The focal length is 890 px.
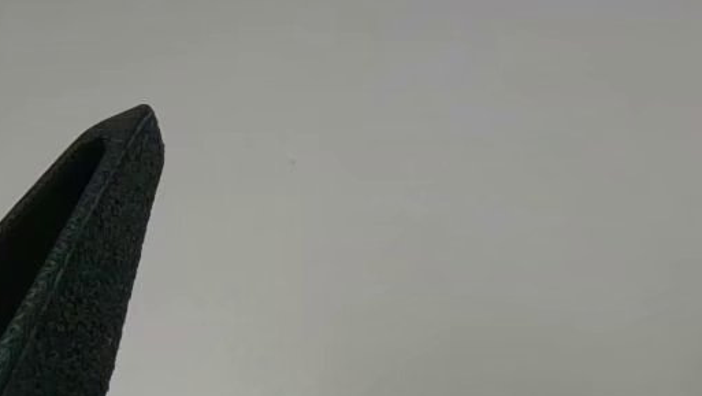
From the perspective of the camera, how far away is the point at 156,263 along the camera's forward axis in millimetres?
295

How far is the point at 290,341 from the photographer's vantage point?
0.881 ft

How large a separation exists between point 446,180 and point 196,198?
0.088 meters

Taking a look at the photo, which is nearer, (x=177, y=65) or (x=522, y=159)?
(x=522, y=159)

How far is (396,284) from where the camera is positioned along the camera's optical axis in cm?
28.1

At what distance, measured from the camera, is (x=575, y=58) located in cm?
36.2

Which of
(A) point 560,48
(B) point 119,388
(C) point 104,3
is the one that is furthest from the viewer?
(C) point 104,3

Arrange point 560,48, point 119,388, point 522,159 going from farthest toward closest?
1. point 560,48
2. point 522,159
3. point 119,388

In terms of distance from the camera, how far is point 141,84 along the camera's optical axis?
0.369 meters

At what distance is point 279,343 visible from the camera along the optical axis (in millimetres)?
268

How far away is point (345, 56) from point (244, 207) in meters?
0.094

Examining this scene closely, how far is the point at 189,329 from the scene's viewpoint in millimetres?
275

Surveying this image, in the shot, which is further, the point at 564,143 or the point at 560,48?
the point at 560,48

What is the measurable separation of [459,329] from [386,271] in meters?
0.032

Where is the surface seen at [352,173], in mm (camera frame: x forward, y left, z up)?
(320, -1, 9)

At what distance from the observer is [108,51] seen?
15.28 inches

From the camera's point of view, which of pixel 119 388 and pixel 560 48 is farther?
pixel 560 48

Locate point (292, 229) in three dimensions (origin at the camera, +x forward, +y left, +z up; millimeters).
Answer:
(302, 19, -10)

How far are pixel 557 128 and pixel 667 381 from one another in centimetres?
11.6

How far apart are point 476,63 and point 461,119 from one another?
0.037 metres

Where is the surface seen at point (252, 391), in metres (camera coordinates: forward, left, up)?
(0.257, 0.027, -0.054)

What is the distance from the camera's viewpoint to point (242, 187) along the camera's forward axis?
0.318 metres

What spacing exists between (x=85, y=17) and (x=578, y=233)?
0.248 m
